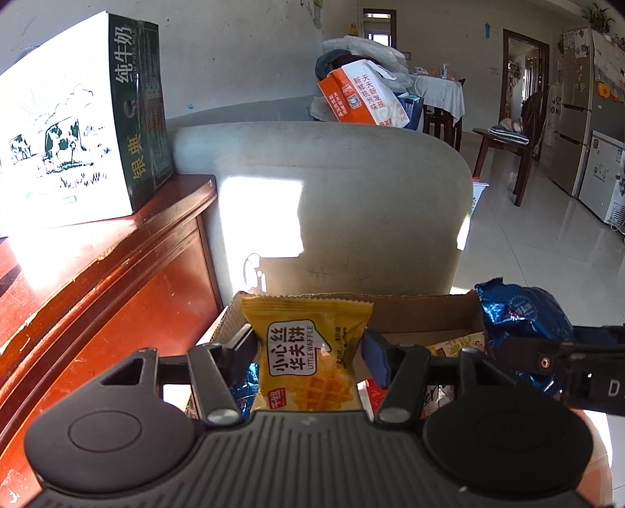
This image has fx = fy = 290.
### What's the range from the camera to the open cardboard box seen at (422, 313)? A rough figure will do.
31 cm.

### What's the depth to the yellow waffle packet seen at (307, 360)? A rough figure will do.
Close to 13 cm.

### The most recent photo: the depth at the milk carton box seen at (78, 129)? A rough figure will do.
18 cm from the camera.

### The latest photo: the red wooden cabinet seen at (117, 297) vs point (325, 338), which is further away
The red wooden cabinet seen at (117, 297) is the more distant one.

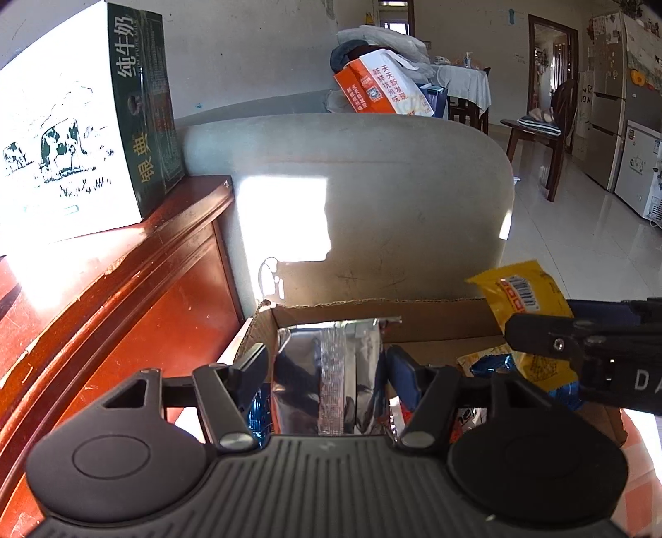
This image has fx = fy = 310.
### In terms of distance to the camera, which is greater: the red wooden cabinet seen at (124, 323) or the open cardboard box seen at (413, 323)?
The farther one is the open cardboard box.

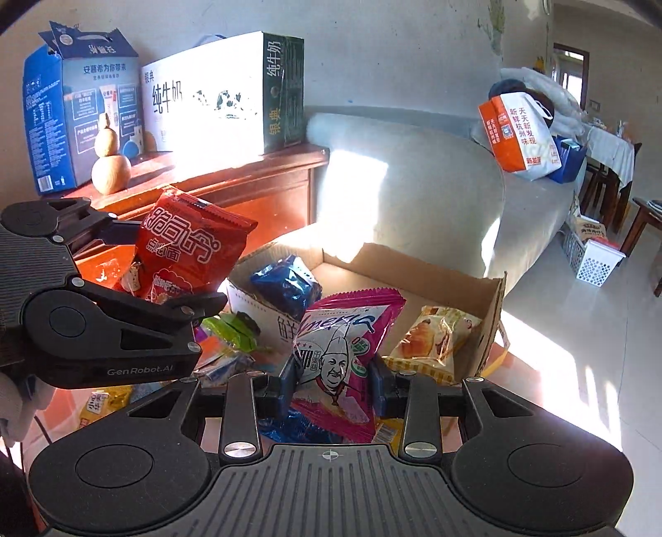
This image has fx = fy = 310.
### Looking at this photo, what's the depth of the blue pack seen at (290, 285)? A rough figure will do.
35 cm.

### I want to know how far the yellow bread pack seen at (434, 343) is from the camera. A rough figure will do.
It's roughly 30 cm from the lens.

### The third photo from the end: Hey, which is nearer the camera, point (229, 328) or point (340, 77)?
The nearer one is point (229, 328).

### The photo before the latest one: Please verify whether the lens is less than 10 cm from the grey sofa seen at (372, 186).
no

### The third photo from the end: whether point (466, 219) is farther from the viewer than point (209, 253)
no

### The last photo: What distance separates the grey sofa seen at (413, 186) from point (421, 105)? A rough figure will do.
It's about 103 cm.

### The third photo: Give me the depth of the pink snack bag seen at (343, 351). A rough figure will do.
About 12 cm.

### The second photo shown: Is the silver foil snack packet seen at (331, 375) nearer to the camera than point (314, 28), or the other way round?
The closer one is the silver foil snack packet seen at (331, 375).

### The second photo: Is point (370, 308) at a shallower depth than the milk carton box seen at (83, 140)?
no

